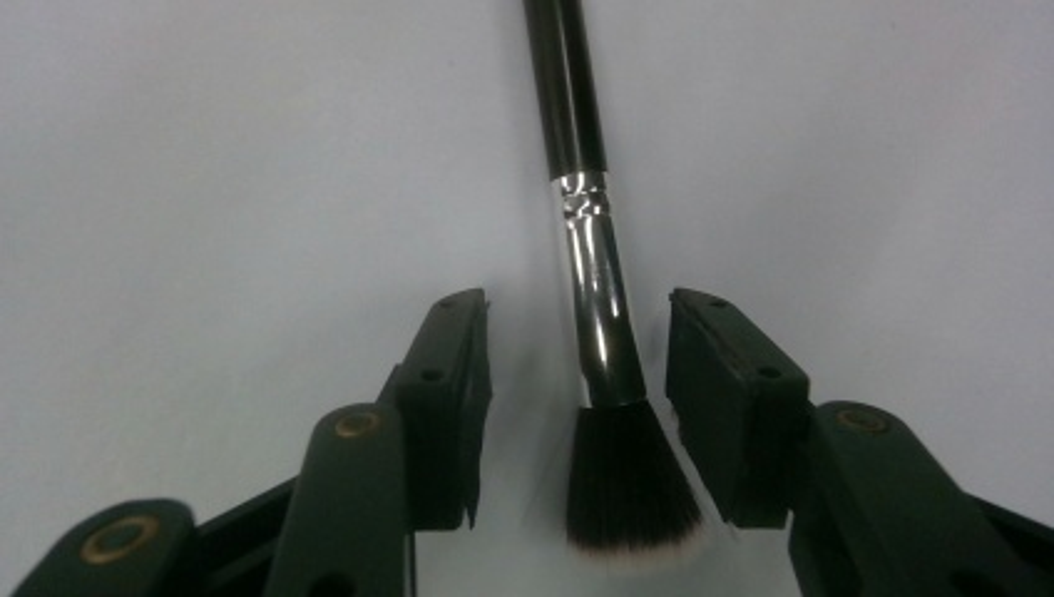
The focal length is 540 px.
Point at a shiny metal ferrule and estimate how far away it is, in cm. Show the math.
Location: (610, 361)
Opposite edges: (574, 173), (618, 405)
Size in pixels = √((618 - 574)² + (405 - 173)²) = 236 px
Actual size ≈ 4.2 cm
Distance from the camera = focal length · actual size / size in pixels = 540 · 4.2 / 236 = 9.6 cm
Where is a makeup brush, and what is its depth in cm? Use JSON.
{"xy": [635, 516], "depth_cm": 8.6}
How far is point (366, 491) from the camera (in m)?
0.055
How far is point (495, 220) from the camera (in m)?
0.117
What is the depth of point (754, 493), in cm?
7.2
